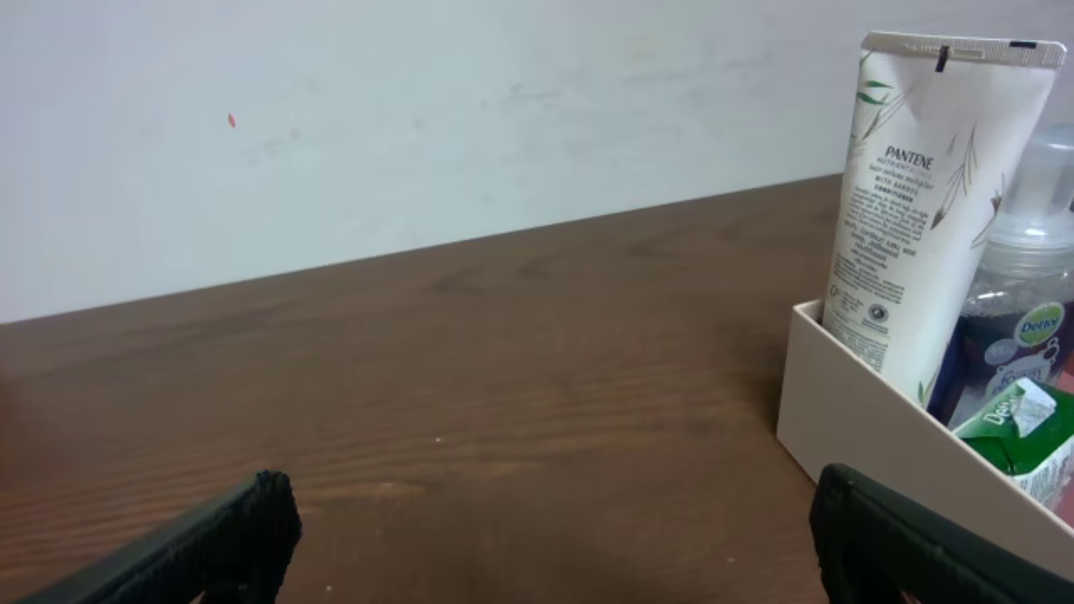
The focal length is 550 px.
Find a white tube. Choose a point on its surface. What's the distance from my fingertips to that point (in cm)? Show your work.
Where the fingertips would meet: pixel (540, 496), depth ≈ 9.5 cm
White tube: pixel (952, 91), depth ≈ 18.7 cm
Ahead = object depth − fingertip depth = 18.7 − 9.5 = 9.2 cm
Right of the fingertips ≈ 14.2 cm
Down from the fingertips ≈ -10.7 cm
Total distance = √(ahead² + right² + down²) = √(9.2² + 14.2² + (-10.7)²) = 20.0 cm
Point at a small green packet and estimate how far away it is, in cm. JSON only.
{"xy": [1019, 430], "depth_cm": 21.2}
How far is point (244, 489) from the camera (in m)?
0.081
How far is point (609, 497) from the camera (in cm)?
29.7
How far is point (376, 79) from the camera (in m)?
0.515
